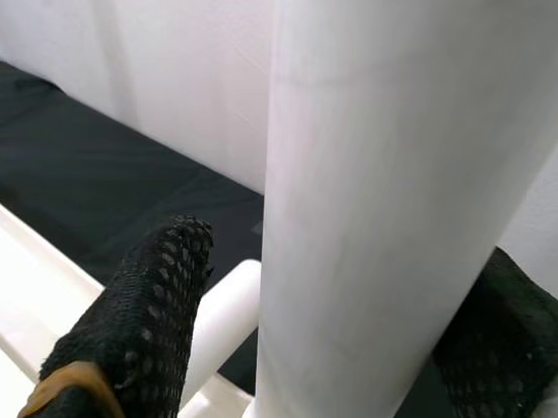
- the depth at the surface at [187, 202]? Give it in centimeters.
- 35.7 cm.
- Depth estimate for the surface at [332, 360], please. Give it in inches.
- 2.6 in.
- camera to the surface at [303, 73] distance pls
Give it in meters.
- 0.048 m.
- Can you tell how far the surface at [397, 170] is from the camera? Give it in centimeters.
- 4.7 cm.
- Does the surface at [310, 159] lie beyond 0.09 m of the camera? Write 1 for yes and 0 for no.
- 0
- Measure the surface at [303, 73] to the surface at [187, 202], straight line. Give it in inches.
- 12.6 in.
